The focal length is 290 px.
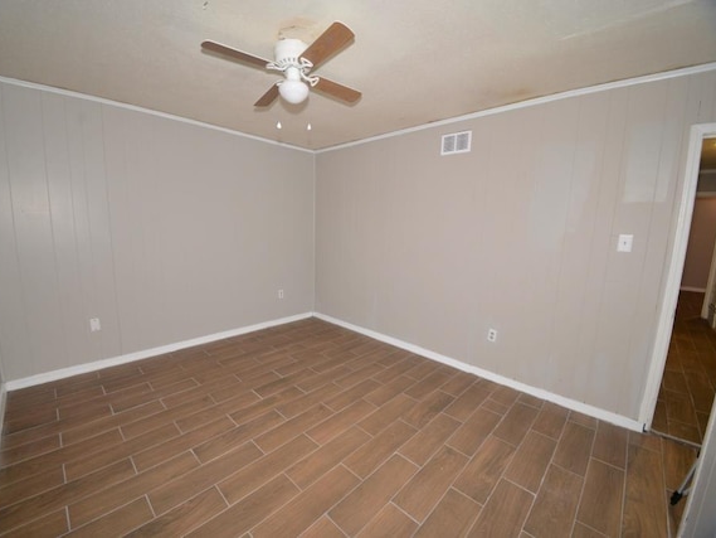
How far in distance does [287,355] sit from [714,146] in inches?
213

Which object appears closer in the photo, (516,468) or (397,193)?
(516,468)

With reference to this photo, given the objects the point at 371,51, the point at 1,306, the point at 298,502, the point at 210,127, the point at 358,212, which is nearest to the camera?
the point at 298,502

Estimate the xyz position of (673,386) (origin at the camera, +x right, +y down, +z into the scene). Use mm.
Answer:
(2911, 1084, 2872)

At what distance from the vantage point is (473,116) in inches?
111

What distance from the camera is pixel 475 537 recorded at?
1.41 m

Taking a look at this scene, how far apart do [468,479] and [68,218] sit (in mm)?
3674

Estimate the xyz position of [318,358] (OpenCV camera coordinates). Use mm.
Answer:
(-438, 977, 3182)

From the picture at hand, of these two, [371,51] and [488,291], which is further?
[488,291]

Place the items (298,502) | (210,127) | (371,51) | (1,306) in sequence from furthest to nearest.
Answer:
1. (210,127)
2. (1,306)
3. (371,51)
4. (298,502)

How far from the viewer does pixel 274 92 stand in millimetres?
1871

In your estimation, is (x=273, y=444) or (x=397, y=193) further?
(x=397, y=193)

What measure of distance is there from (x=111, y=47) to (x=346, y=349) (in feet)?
10.5

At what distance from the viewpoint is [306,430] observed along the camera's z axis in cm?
206

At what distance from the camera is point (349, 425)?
2142 mm

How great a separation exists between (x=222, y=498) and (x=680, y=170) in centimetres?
341

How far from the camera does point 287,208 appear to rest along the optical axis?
409 cm

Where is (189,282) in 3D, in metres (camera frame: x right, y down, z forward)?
(-1.94, 0.16, 3.25)

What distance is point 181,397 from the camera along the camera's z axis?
2.35 meters

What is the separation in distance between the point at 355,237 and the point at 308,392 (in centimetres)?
211

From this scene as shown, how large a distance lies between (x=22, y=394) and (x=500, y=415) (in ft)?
12.6

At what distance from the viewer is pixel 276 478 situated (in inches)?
65.2

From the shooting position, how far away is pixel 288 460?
1789 mm
